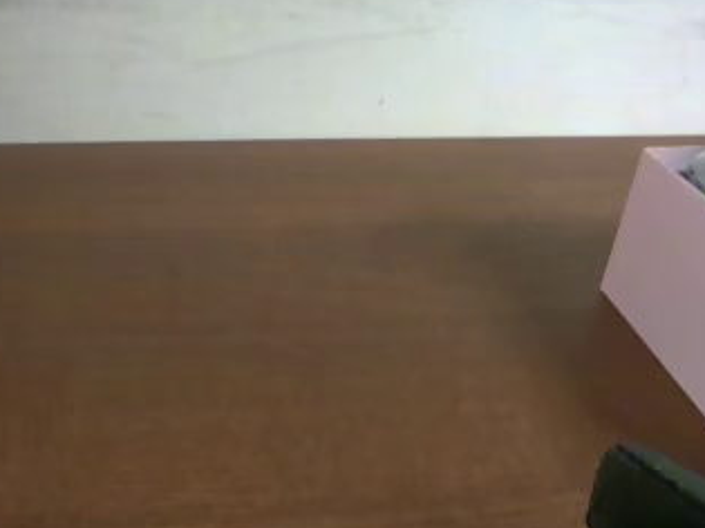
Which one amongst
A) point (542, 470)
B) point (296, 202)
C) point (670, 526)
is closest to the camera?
point (670, 526)

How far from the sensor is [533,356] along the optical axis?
1.310 ft

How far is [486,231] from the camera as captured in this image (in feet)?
1.675

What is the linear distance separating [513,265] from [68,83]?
1.231ft

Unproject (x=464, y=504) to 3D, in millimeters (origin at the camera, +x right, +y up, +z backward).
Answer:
(45, -99, -314)

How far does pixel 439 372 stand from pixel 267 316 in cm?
9.9

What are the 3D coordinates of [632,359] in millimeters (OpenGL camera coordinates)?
(144, -49, -405)

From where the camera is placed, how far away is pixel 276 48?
1.910ft

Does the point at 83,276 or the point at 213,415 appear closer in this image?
the point at 213,415

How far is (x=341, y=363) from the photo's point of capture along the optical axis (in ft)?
1.251

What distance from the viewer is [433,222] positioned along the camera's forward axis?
1.687 ft

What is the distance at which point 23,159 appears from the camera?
554 mm

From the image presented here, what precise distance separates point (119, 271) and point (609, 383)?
0.280 m

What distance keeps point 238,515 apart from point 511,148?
43.4 centimetres

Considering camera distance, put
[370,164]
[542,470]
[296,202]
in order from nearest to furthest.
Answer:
[542,470], [296,202], [370,164]

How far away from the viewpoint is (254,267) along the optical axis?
0.450 metres

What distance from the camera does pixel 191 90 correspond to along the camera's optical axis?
588 mm

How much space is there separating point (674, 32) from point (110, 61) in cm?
46.8

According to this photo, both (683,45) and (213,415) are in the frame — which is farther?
(683,45)

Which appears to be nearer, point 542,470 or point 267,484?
point 267,484

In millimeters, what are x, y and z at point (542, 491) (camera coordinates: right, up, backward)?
(79, -96, -324)

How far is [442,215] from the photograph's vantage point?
52.5 cm

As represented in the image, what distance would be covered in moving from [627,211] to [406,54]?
25.0 centimetres
